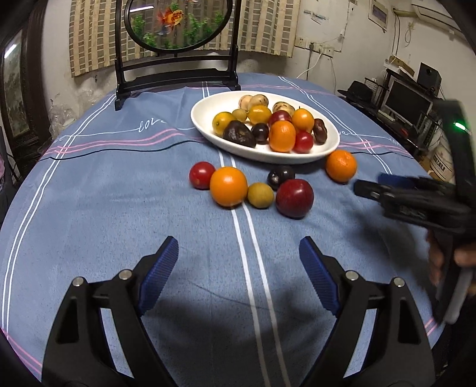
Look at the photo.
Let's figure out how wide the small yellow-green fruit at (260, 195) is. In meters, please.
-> 0.028m.
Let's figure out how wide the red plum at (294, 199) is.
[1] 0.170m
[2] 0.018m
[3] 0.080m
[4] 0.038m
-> 4
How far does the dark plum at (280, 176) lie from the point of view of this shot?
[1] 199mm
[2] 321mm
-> 1
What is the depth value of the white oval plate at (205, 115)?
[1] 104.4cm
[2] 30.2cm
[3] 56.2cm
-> 2
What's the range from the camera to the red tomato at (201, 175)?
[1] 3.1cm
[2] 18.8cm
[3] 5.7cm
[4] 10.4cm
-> 2
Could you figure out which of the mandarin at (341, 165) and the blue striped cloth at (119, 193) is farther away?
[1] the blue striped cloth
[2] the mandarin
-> 2
